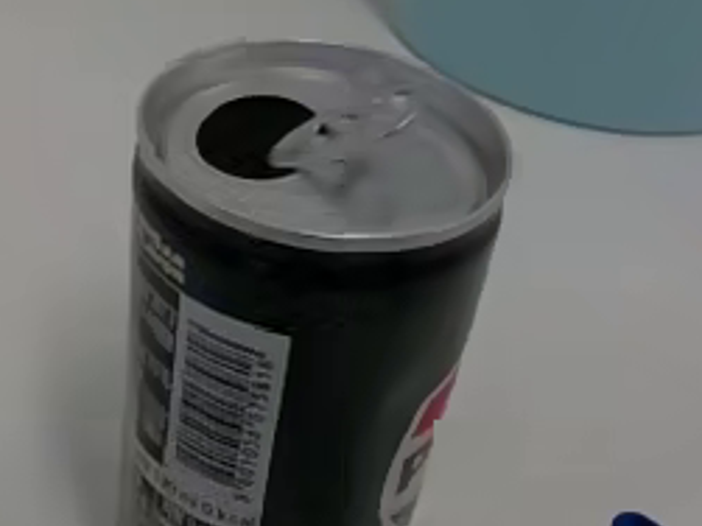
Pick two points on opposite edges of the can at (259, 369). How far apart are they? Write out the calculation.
Real span: about 4.8 cm
Endpoints: (129, 363), (453, 378)
Span in pixels = sqrt((453 - 129)^2 + (378 - 363)^2) = 324 px
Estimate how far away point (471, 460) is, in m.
0.243
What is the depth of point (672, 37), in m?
0.344
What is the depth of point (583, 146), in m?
0.359
